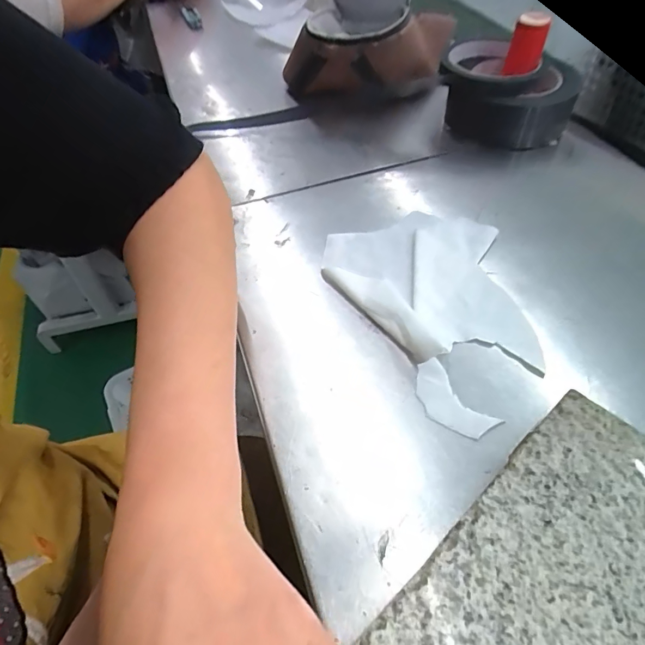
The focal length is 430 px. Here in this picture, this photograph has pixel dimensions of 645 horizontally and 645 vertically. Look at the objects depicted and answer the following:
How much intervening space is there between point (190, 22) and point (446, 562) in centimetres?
84.0

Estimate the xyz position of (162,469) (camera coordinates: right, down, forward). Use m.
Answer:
(-0.063, 0.058, 0.170)

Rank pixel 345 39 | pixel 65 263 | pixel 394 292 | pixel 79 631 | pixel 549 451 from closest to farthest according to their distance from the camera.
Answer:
1. pixel 79 631
2. pixel 549 451
3. pixel 394 292
4. pixel 345 39
5. pixel 65 263

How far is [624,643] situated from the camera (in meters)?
0.176

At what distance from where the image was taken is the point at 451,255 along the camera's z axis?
1.112 ft

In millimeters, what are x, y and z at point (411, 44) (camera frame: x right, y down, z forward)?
(98, -306, 477)

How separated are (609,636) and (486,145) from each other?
0.409 metres

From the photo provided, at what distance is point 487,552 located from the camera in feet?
0.652

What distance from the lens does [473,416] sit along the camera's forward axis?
0.259 meters

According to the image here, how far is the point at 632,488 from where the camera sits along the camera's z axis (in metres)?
0.212

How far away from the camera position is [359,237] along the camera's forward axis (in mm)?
359

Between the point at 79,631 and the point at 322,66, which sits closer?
the point at 79,631

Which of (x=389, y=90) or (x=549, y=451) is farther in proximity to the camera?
(x=389, y=90)

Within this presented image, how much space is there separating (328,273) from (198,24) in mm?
616

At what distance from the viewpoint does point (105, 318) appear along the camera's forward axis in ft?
3.997

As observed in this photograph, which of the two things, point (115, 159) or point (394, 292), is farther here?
point (394, 292)

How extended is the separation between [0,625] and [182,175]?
23.3 centimetres

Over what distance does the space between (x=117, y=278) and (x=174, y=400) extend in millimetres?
1069

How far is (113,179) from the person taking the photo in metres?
0.249

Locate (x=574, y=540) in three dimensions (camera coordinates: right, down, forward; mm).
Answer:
(116, 100, 199)

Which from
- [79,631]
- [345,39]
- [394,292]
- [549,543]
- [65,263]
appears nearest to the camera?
[79,631]

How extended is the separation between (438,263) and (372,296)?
0.063m

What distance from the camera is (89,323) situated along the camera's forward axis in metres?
1.211
